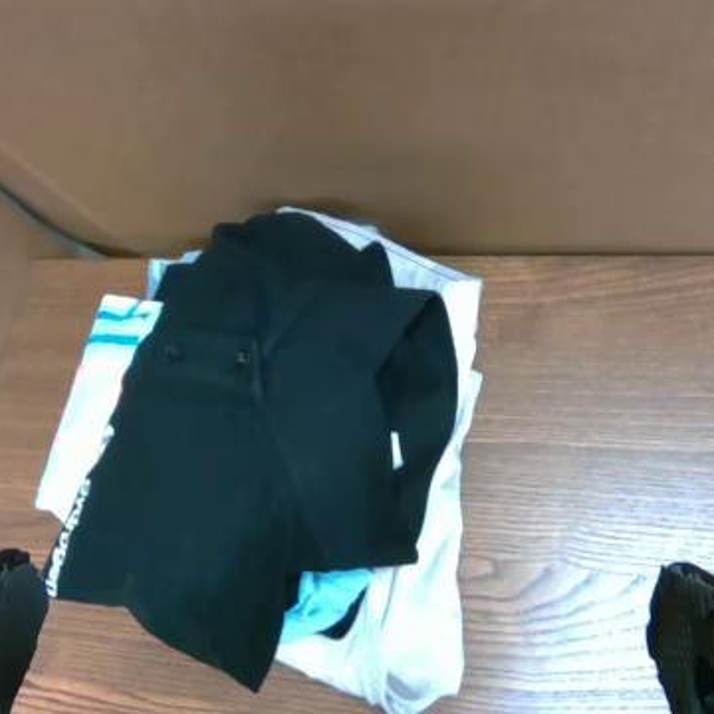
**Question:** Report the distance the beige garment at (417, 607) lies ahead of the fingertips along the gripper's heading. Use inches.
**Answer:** 9.3 inches

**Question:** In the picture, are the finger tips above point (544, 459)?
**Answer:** no

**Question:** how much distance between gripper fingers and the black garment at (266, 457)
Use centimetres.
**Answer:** 24.2 centimetres

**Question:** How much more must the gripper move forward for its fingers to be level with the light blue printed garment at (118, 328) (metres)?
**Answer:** 0.339 metres

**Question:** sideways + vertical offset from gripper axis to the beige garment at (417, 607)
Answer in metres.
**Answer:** right: 0.047 metres, down: 0.261 metres

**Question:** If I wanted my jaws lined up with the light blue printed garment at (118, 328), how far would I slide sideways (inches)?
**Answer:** left: 6.2 inches

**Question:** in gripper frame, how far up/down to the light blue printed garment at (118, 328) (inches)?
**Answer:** down: 4.1 inches

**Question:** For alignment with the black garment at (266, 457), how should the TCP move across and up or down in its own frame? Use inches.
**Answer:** left: 1.6 inches, down: 4.7 inches

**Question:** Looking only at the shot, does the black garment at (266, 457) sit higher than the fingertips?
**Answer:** yes

